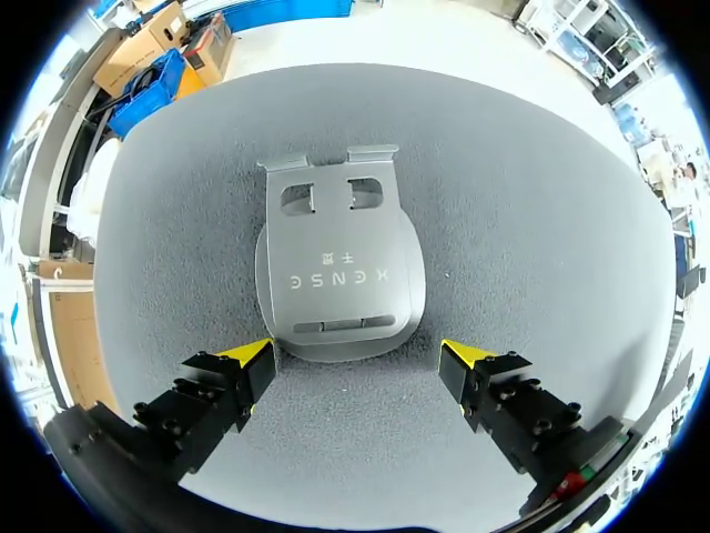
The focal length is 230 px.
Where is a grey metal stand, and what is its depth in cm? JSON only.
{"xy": [338, 268], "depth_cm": 9.5}
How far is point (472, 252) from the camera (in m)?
0.12
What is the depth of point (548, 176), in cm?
12.1
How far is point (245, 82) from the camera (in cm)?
11.7
